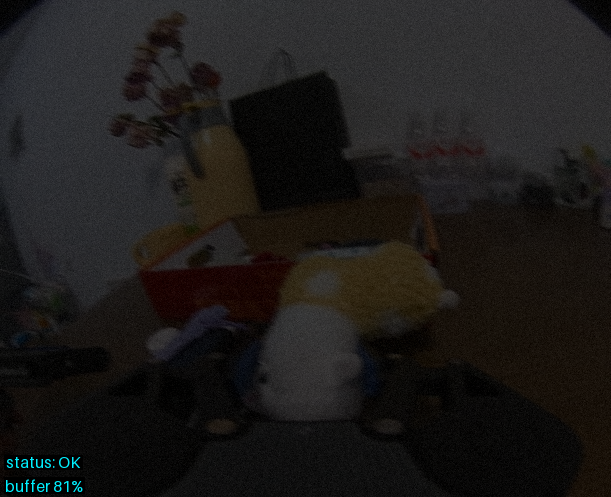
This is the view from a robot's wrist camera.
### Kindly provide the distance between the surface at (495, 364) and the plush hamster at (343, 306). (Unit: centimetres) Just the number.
13.4

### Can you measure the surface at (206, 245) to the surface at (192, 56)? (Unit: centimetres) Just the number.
65.2

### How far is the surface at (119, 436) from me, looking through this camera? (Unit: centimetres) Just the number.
4.4

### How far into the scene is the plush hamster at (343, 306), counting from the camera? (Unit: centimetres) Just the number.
13.7

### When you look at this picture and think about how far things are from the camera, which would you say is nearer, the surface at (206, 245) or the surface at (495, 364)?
surface at (495, 364)

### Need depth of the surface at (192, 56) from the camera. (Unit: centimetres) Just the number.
60.5

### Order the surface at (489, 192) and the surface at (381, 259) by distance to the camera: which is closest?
surface at (381, 259)

